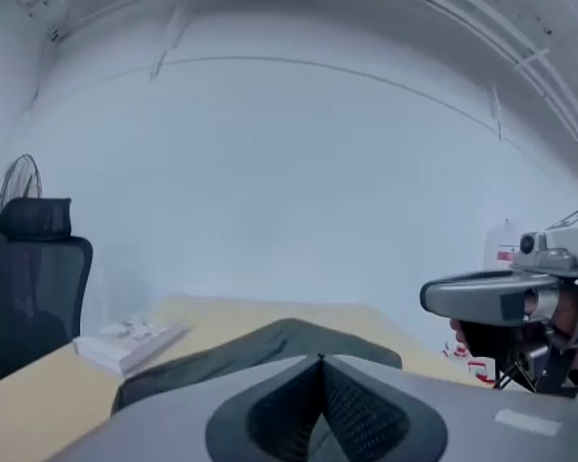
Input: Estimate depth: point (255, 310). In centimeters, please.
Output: 73 cm
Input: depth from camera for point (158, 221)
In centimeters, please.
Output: 91 cm
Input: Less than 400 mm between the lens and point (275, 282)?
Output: no
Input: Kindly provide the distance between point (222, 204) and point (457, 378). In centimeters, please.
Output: 105 cm
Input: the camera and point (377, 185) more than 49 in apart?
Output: no
